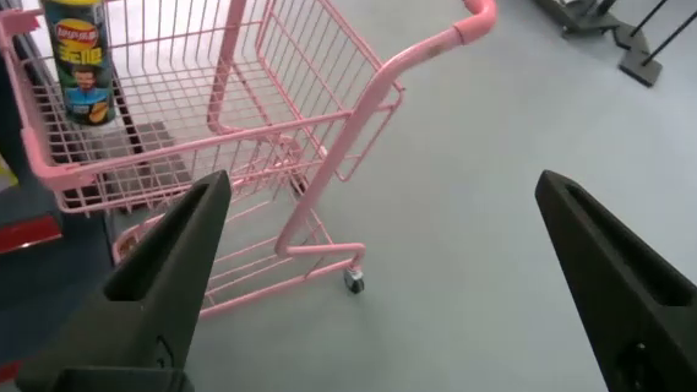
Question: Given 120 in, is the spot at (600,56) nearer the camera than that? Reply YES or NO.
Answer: YES

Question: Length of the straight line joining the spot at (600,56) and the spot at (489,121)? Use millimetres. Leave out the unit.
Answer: 1114

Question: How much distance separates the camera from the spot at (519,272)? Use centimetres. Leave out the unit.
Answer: 137.7

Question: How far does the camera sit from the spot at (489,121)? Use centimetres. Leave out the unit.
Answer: 178.3

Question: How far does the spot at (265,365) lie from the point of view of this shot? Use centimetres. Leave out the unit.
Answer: 103.8

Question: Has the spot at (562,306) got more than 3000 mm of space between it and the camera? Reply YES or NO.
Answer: NO

